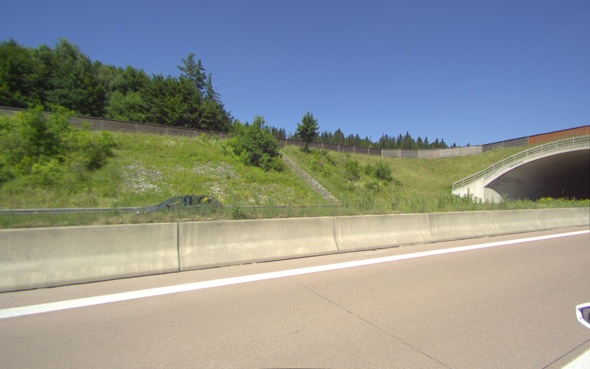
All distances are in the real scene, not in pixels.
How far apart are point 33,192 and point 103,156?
7891mm

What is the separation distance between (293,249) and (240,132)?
128 feet

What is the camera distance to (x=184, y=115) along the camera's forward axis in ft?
181

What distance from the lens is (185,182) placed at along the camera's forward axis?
30.3 meters

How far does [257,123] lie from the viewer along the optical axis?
40177 millimetres

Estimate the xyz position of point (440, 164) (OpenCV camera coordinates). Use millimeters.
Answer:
(28634, -4188, 60541)

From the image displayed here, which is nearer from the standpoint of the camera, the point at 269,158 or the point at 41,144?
the point at 41,144

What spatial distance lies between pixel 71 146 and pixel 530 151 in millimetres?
63765

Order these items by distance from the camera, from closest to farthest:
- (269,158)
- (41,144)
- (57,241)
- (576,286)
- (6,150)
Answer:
1. (57,241)
2. (576,286)
3. (6,150)
4. (41,144)
5. (269,158)

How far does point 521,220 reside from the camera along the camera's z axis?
11.9m

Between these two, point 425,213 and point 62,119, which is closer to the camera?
point 425,213

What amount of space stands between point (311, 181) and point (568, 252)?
3406cm

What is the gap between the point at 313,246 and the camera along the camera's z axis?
6759 mm

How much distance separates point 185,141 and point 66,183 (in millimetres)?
17346

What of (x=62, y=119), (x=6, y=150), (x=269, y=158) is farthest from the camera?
(x=269, y=158)

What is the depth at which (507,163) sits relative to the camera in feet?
166

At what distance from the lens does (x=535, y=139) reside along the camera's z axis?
177 ft

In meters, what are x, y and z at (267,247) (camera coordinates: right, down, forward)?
(-0.62, 1.21, 6.26)

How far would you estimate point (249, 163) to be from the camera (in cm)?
3943

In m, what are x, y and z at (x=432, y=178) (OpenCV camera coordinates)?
(24.84, -1.41, 55.50)

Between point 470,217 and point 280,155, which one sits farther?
point 280,155

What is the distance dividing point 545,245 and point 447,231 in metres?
2.44

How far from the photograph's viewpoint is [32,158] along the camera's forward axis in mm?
26914
